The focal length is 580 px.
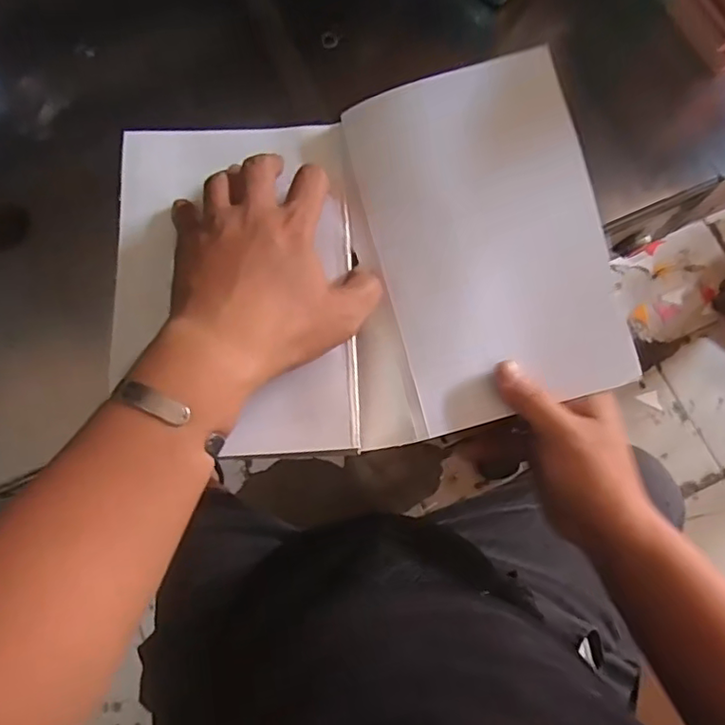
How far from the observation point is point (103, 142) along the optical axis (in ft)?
1.474

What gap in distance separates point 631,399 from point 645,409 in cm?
3.5

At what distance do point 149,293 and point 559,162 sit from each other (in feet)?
0.926

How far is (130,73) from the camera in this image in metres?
0.464

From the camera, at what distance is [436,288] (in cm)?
38.9

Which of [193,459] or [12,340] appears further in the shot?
[12,340]

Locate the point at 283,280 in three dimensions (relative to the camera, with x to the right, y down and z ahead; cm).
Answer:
(-4.4, -4.6, 32.5)

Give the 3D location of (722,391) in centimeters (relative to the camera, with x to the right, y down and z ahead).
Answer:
(72.2, 5.8, 117.1)

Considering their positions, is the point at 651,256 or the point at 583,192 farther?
the point at 651,256

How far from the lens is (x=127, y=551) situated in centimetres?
25.9

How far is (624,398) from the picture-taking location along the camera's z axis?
116.6 cm

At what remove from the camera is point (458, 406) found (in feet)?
1.247

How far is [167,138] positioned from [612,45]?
17.40 inches

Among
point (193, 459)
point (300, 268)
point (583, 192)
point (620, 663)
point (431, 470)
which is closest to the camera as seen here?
point (193, 459)

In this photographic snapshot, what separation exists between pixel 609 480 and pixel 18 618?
12.13 inches

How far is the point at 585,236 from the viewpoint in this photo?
38.2cm

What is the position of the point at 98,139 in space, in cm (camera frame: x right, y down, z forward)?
(-20.4, -17.2, 45.0)

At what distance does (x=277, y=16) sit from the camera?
47.9 centimetres

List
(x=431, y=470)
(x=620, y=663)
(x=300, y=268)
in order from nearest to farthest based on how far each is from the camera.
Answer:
(x=300, y=268), (x=620, y=663), (x=431, y=470)

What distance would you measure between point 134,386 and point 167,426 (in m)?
0.031

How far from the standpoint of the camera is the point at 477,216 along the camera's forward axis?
1.276ft

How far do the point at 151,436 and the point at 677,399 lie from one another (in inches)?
46.10

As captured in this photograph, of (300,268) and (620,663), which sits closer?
(300,268)
